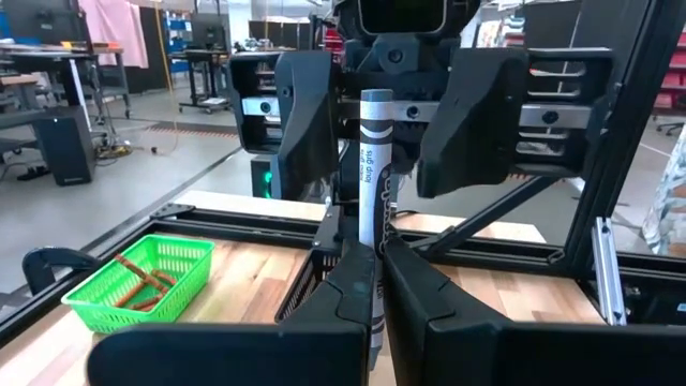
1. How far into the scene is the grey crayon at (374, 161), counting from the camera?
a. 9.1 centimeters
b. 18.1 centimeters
a
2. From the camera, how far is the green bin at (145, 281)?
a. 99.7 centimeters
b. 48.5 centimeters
b
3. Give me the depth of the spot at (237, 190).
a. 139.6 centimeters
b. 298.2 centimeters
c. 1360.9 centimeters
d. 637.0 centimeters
b
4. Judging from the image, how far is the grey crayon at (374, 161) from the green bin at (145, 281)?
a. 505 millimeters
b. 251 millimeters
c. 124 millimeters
a
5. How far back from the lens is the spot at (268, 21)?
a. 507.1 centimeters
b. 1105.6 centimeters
a
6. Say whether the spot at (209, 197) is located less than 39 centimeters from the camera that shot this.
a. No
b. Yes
a
